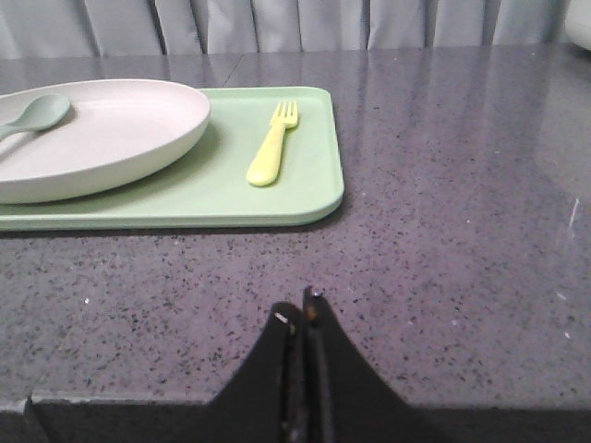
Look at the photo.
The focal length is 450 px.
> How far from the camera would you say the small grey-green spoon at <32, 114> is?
43.6 cm.
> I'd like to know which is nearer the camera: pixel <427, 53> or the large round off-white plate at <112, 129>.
The large round off-white plate at <112, 129>.
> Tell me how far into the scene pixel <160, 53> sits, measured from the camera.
73.2 cm.
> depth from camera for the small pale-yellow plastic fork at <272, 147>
36.9 cm.
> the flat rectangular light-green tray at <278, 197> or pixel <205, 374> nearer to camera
Pixel <205, 374>.
